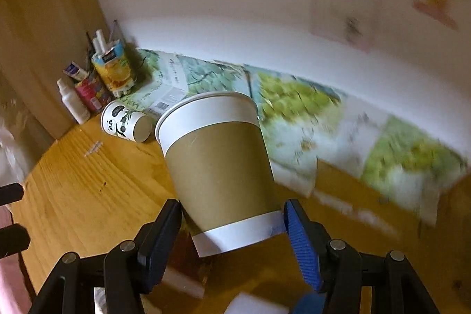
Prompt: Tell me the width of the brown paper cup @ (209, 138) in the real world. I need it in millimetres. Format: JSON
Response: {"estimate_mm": 54}

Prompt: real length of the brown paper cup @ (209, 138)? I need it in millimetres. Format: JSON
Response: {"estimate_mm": 81}

